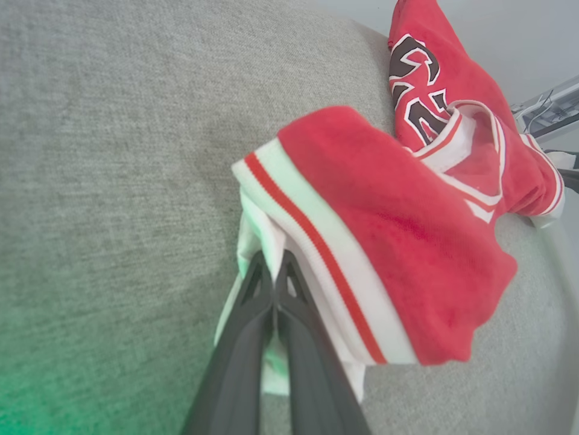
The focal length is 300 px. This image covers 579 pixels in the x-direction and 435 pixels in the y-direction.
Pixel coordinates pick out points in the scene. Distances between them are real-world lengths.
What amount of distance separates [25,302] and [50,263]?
1.2 centimetres

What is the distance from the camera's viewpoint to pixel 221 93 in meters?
0.131

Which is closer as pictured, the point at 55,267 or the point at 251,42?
the point at 55,267

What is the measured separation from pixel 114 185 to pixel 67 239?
0.022 meters

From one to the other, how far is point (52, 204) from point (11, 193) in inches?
0.41

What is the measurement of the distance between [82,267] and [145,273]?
1.8cm

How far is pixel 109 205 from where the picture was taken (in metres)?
0.094

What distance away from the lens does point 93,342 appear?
0.267 feet

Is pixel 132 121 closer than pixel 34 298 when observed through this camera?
No

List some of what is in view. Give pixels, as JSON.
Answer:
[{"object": "black letters", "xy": [415, 90]}]

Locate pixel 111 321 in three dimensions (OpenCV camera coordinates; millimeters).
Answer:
(-53, 31, 86)

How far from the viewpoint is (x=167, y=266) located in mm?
99

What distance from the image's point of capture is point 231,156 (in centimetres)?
12.5

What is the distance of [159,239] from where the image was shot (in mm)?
100

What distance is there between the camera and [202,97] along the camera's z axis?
0.408ft

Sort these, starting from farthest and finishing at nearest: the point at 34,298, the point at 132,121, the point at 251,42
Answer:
the point at 251,42 > the point at 132,121 > the point at 34,298

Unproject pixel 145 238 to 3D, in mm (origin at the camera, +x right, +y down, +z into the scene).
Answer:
(-49, 7, 98)

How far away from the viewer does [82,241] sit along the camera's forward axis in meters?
0.087
